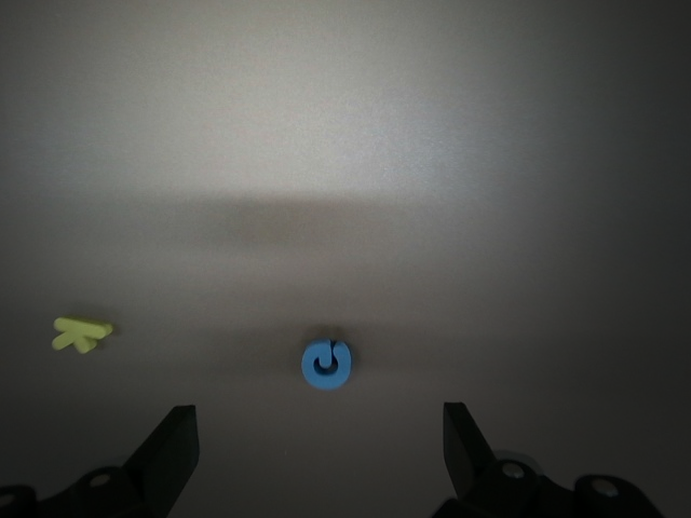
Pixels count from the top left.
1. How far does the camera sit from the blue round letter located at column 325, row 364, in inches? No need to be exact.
around 10 inches
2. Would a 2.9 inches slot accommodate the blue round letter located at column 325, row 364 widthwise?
yes
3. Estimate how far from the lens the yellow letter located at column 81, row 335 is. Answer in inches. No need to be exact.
around 10 inches
